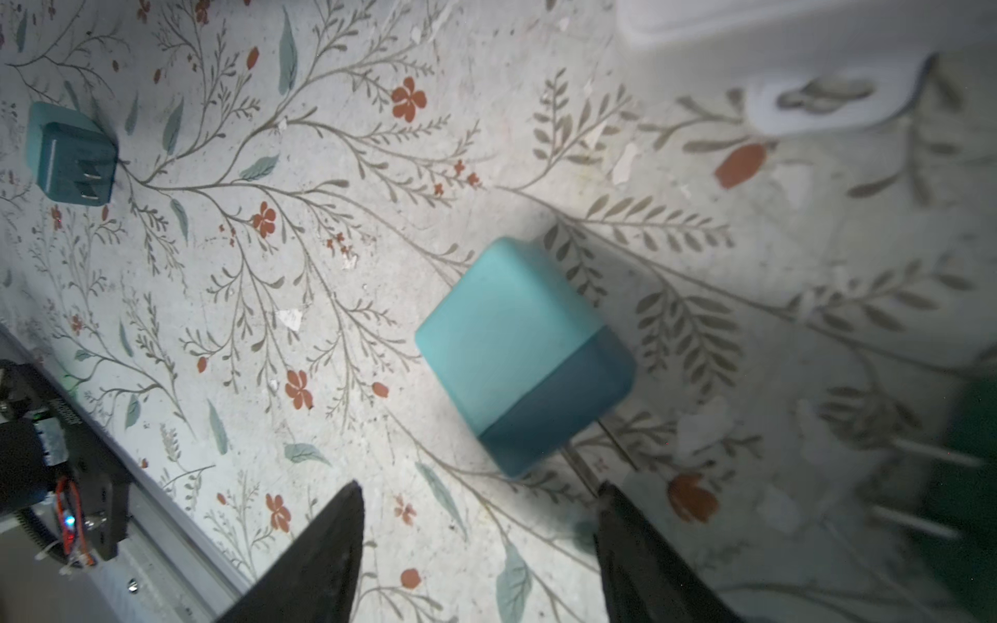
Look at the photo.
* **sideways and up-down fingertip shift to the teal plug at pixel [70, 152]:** 0.23 m left, 0.07 m up
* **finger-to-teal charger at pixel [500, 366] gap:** 0.04 m
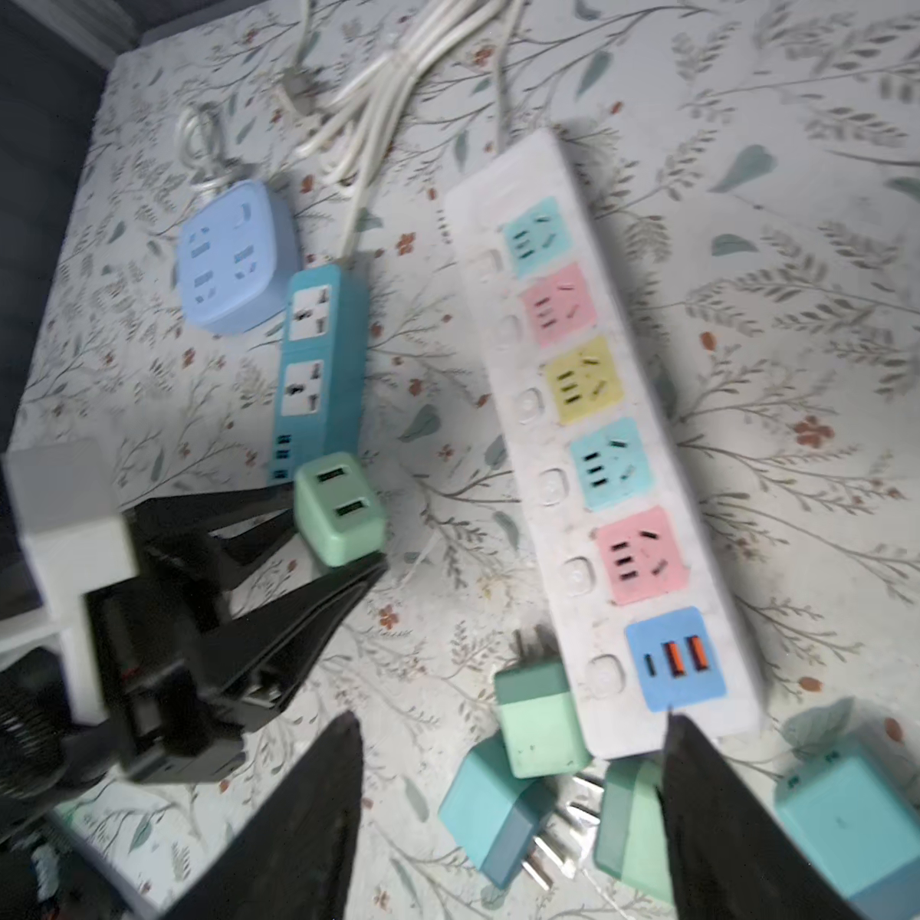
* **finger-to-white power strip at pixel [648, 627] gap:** 0.15 m
